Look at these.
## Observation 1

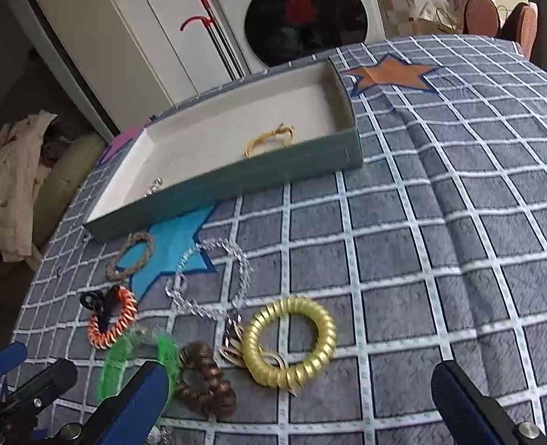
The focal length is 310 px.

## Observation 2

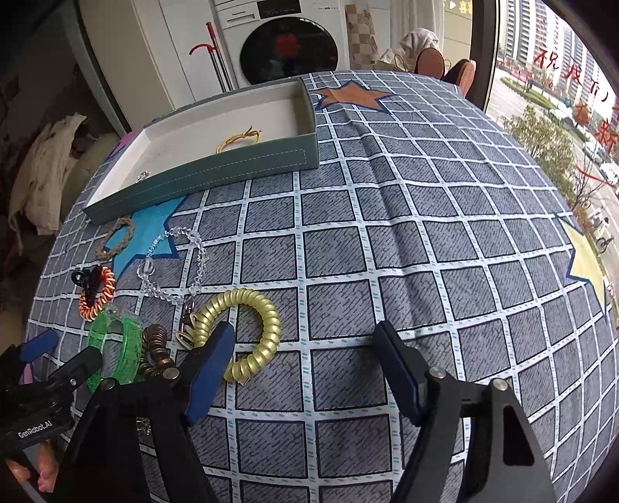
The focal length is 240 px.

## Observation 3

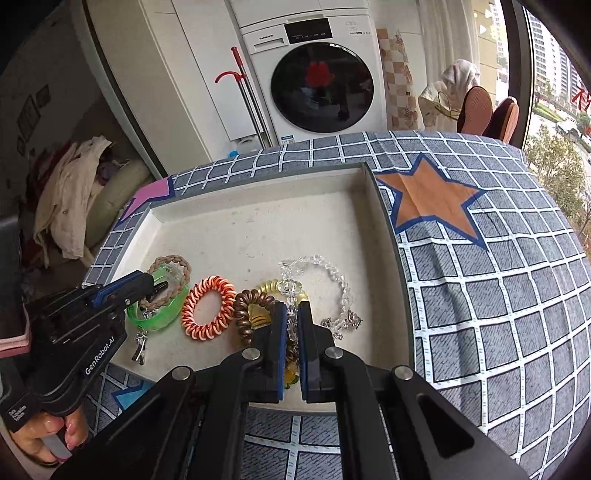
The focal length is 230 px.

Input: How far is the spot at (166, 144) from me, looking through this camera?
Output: 843 mm.
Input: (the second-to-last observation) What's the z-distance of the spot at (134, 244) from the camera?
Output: 187 mm.
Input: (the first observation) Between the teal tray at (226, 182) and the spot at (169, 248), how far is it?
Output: 75 mm.
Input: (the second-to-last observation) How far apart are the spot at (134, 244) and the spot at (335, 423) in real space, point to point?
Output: 222 mm.
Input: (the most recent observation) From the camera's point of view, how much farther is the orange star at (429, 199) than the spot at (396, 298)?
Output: 70 mm.
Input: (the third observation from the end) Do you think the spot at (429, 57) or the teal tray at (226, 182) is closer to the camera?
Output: The teal tray at (226, 182).
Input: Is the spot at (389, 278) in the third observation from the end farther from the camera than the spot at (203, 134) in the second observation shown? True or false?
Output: False.
